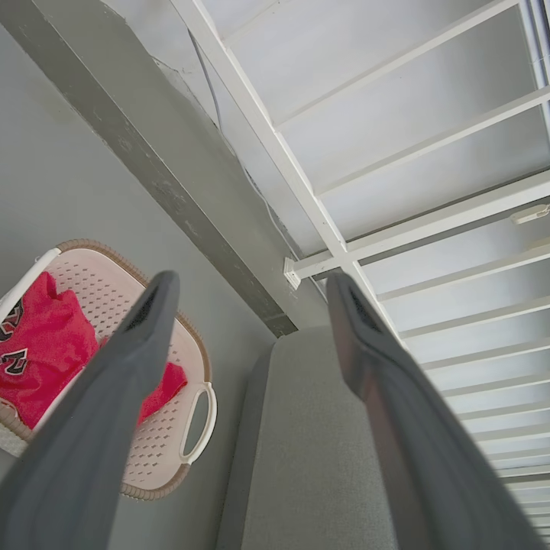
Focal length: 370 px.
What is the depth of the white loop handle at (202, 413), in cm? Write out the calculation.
Physical size ≈ 10.3 cm
Opposite edges: (189, 463), (211, 384)
Apparent size = sqrt((211 - 189)^2 + (463 - 384)^2) = 82 px
Depth = focal length * physical size / apparent size = 370 * 10.3 / 82 = 46.5 cm
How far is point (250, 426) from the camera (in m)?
0.665
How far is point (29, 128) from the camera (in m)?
0.575
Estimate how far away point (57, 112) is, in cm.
63.3
